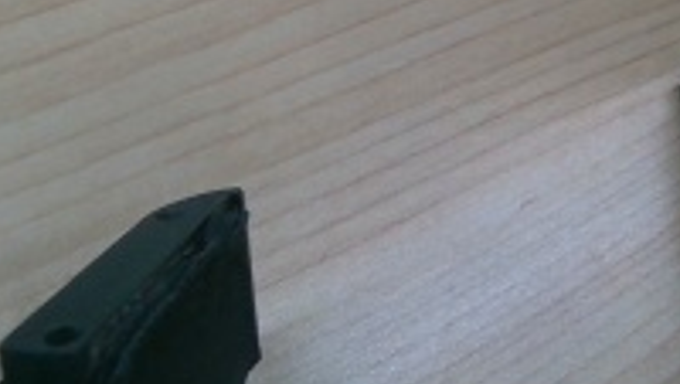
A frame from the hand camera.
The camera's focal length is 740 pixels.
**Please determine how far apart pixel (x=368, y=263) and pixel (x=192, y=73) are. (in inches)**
2.1 in

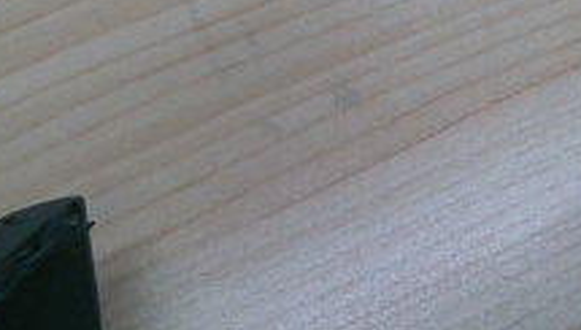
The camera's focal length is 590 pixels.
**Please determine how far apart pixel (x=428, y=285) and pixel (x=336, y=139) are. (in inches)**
1.3 in

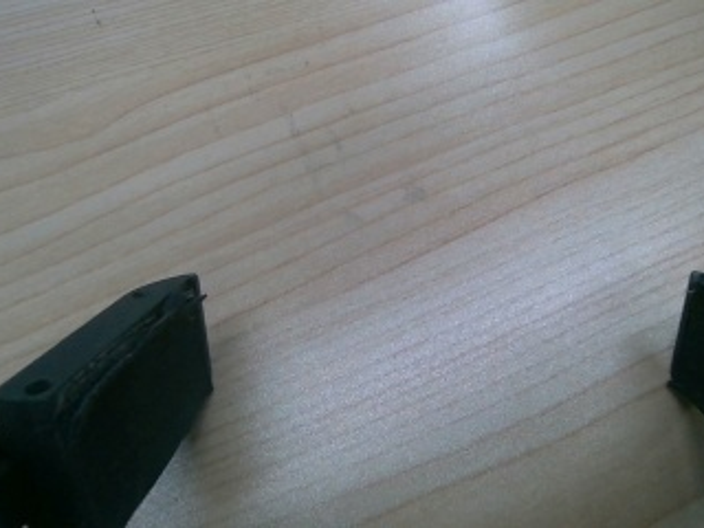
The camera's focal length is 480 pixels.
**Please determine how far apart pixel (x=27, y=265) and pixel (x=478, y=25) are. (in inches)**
5.4 in

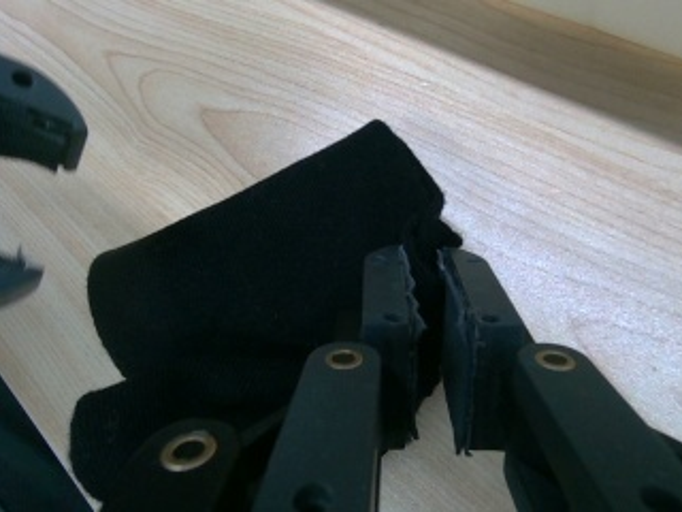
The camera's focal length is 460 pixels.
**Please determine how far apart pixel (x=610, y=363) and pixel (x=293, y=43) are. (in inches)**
6.1 in

